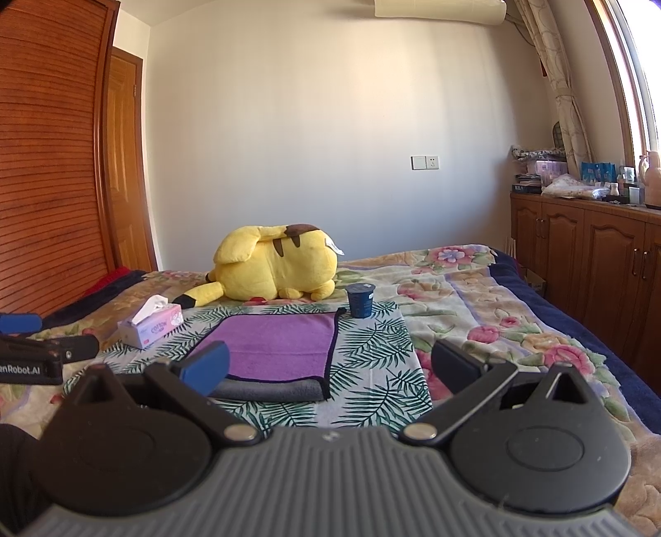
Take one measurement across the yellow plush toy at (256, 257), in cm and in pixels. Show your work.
Real span ≈ 21.7 cm
Edge pixels: (255, 226), (259, 296)
Apparent span = √((259 − 255)² + (296 − 226)²) = 70 px
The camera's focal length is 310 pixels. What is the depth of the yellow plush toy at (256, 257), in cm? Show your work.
Depth = focal length × real span / apparent span = 310 × 21.7 / 70 = 96.1 cm
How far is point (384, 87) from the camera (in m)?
1.64
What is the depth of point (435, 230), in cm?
184.7
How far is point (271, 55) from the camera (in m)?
1.63
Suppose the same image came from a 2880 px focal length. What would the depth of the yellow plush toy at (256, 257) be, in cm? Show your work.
Depth = focal length × real span / apparent span = 2880 × 21.7 / 70 = 892.8 cm
